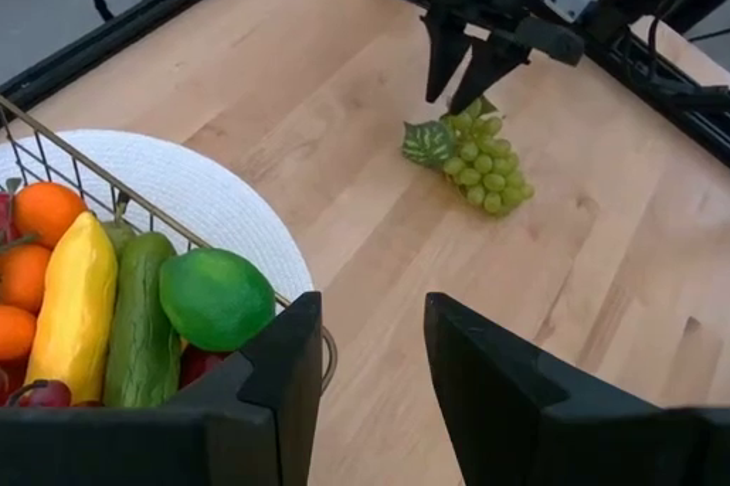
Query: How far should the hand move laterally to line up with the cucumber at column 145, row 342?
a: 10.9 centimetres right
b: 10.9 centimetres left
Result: b: 10.9 centimetres left
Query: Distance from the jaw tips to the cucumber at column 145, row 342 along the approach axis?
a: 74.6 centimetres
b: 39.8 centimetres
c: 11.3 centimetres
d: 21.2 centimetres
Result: c: 11.3 centimetres
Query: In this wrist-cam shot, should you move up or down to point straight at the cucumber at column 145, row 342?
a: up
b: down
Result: b: down
